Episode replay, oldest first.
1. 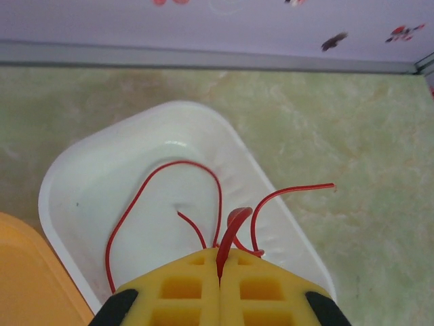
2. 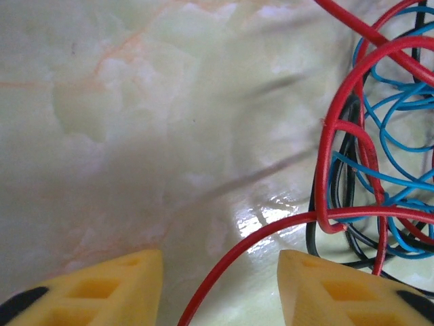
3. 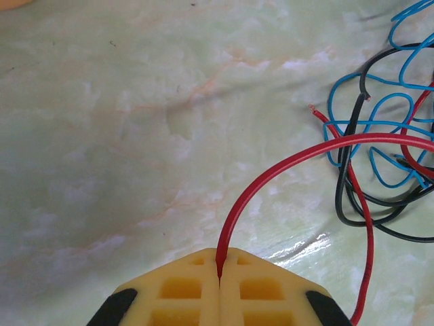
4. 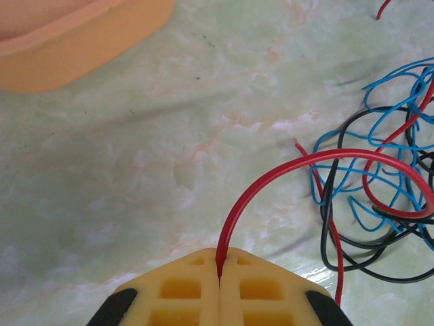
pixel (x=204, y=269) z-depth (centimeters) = 7.5
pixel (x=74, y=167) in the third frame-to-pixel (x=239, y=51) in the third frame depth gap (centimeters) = 2.7
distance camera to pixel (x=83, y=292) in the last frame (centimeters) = 15.5
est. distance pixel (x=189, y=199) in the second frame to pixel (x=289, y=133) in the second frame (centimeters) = 5.0
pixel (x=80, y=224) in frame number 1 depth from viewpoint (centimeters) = 22.1
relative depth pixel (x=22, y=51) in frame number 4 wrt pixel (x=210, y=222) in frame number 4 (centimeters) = -7.1
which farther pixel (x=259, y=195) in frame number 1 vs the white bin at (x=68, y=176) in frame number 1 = pixel (x=259, y=195) in frame number 1
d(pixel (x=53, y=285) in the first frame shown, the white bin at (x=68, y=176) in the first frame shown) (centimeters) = 8.8
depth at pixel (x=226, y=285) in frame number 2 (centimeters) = 10.4
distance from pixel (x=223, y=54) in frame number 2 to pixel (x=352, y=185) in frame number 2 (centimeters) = 8.2
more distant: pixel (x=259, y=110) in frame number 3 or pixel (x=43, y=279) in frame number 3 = pixel (x=259, y=110) in frame number 3
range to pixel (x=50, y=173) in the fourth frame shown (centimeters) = 16.2
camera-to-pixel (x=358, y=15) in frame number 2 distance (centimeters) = 12.2
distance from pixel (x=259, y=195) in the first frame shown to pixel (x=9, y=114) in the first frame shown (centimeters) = 23.7
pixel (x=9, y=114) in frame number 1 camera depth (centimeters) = 23.4
